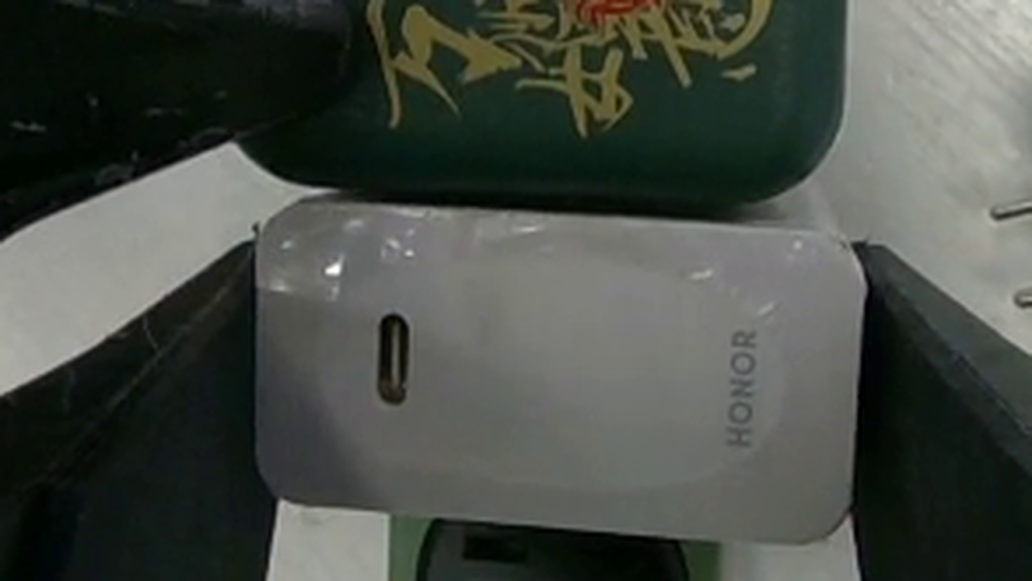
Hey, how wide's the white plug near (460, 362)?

2.8 cm

